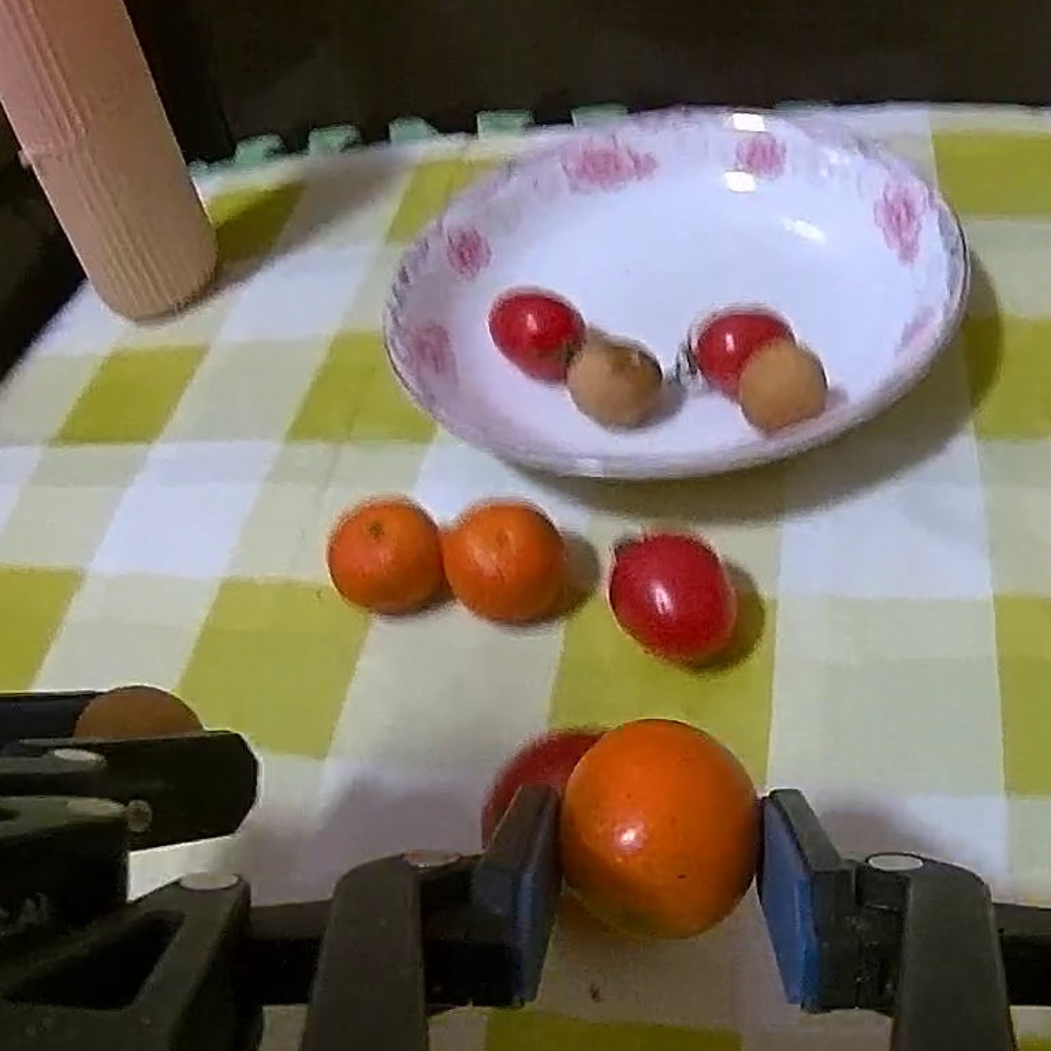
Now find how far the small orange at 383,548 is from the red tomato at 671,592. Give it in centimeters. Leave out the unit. 7.9
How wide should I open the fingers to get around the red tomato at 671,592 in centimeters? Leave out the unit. 3.1
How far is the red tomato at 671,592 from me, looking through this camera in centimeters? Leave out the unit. 24.1
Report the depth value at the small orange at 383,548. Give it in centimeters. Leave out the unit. 26.2
